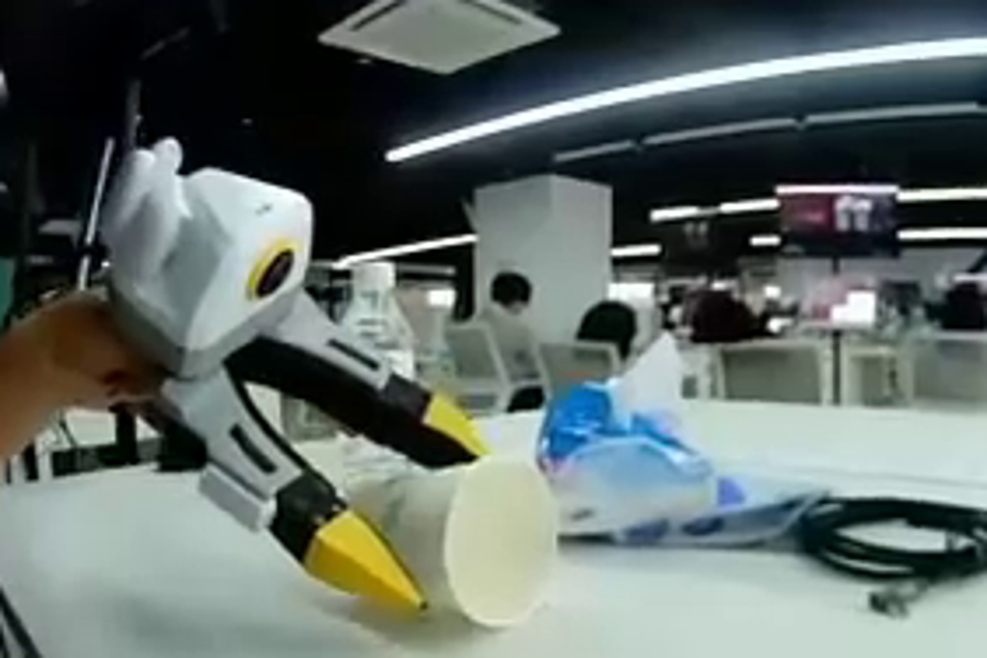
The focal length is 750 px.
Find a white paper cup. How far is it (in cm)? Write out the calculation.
Pixel: (470, 530)
Opposite edges: (447, 469), (474, 620)
Span in the image = sqrt((474 - 447)^2 + (620 - 469)^2) = 153 px
Actual span ≈ 6.4 cm
Depth = focal length * actual span / span in the image = 750 * 6.4 / 153 = 31.4 cm
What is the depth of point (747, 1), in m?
3.782
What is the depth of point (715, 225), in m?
5.152
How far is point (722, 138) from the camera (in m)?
5.134
